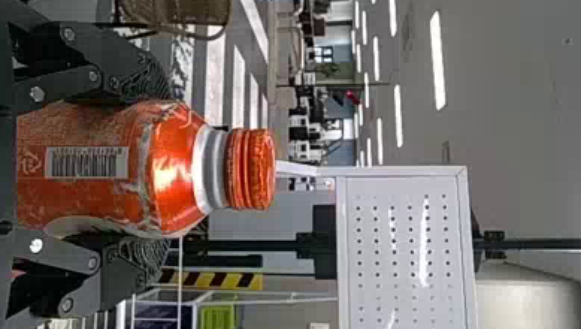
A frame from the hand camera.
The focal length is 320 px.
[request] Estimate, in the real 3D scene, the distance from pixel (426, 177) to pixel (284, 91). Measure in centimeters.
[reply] 754.8 cm
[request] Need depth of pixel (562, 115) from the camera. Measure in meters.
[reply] 2.107 m
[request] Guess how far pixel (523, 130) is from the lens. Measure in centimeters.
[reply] 249.0 cm
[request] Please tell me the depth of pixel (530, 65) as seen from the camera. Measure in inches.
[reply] 96.1 in
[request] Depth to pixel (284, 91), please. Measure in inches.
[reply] 307.5 in
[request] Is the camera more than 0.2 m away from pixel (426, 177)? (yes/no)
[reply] Yes
